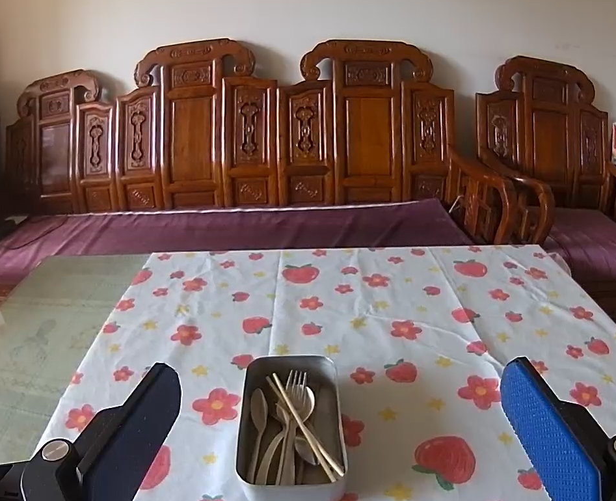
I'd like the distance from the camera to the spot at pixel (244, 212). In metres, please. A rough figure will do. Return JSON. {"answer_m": 1.5}
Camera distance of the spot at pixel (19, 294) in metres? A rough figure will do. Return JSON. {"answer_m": 0.8}
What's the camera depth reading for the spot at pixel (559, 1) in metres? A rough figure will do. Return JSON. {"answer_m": 1.3}
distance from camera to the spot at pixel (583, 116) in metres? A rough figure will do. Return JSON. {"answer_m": 1.4}
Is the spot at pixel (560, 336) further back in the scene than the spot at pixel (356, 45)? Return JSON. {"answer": false}
